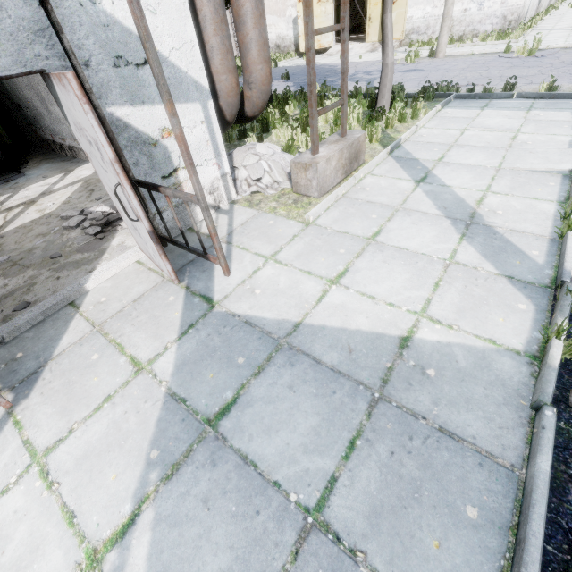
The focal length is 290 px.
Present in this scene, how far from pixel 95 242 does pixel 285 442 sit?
4.39 meters

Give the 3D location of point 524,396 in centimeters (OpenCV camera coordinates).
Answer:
(185, 86, 222)

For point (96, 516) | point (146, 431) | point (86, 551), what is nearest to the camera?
point (86, 551)

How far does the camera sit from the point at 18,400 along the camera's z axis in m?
2.76

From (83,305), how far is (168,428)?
2.30 metres

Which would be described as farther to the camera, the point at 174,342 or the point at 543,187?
the point at 543,187

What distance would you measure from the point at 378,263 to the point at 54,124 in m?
10.1

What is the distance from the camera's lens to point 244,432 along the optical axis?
2.29 meters

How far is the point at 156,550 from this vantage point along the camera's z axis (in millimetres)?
1820

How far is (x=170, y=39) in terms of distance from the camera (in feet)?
12.0

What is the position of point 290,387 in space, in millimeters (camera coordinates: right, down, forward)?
(35, 892, 2516)

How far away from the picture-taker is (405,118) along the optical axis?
7469 millimetres

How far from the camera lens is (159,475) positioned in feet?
7.00

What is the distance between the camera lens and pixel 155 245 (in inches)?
126

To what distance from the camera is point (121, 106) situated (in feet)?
11.5

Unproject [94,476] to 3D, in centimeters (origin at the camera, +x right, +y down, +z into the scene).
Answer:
(-146, 145, 218)

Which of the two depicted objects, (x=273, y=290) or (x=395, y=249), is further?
(x=395, y=249)

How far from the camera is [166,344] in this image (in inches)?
120

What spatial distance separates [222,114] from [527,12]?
2600cm

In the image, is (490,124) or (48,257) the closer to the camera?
(48,257)

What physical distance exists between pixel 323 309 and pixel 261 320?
2.25 feet

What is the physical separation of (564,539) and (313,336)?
6.70 feet

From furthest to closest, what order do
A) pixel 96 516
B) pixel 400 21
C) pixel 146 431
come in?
pixel 400 21
pixel 146 431
pixel 96 516
